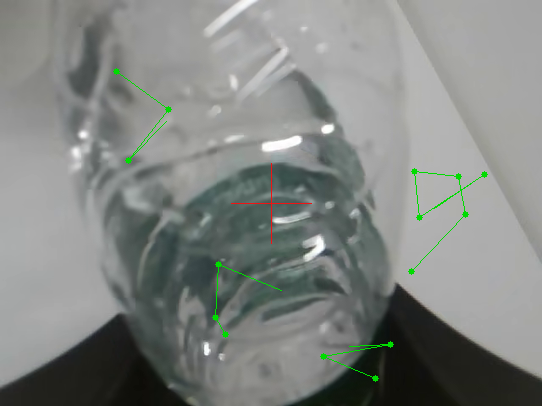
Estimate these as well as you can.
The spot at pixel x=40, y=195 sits 22.9cm from the camera.
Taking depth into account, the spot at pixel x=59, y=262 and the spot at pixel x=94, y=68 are 11.7cm apart.
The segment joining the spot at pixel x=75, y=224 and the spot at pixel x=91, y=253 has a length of 1.9cm.
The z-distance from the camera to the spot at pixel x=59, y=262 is 22.2cm.
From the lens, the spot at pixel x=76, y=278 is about 22.4cm away.
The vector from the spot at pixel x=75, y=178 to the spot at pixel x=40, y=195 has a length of 2.0cm.
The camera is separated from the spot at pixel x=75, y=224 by 23.4cm.
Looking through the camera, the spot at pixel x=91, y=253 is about 23.3cm away.
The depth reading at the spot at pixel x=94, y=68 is 25.5cm.
